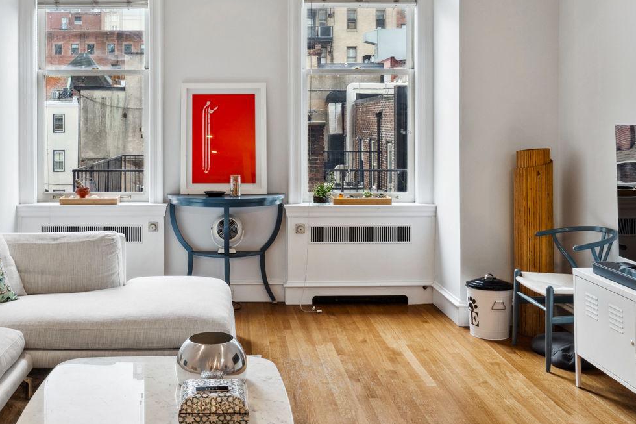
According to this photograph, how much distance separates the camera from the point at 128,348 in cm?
362

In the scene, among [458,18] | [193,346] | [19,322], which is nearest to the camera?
[193,346]

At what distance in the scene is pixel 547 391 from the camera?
4.03 meters

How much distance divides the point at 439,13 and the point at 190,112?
1988 millimetres

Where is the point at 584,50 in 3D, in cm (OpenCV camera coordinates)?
(165, -102, 473)

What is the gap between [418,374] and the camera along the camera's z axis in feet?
13.8

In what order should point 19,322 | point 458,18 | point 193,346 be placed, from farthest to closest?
point 458,18 > point 19,322 > point 193,346

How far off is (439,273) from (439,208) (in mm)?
480

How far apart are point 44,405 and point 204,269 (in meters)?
2.85

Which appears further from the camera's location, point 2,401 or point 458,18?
point 458,18

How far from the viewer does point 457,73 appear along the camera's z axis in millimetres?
5028

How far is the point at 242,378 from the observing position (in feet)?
9.75

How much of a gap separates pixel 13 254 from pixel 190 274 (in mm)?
1613

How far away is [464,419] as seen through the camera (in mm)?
3618

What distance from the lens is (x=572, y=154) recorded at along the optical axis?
4.95 m

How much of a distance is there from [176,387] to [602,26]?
3.27m

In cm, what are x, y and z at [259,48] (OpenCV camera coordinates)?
(-45, -125, 544)

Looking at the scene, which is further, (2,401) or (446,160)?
(446,160)

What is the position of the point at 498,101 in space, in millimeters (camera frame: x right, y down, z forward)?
(1198, -759, 5067)

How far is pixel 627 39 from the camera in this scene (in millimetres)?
4202

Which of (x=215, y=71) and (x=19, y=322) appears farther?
(x=215, y=71)

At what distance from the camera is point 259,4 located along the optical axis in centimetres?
540

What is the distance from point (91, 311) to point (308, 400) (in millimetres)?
1180
